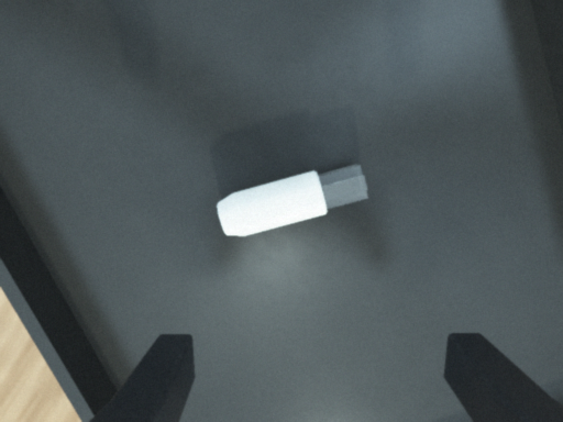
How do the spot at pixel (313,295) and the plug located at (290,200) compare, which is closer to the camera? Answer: the plug located at (290,200)
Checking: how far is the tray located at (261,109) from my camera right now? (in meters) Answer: 0.13 meters
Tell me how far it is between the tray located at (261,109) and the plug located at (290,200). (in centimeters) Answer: 3 centimeters
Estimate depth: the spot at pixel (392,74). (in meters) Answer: 0.13 meters
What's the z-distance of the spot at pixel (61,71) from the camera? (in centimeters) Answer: 13 centimeters
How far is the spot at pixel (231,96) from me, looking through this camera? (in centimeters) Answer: 13 centimeters
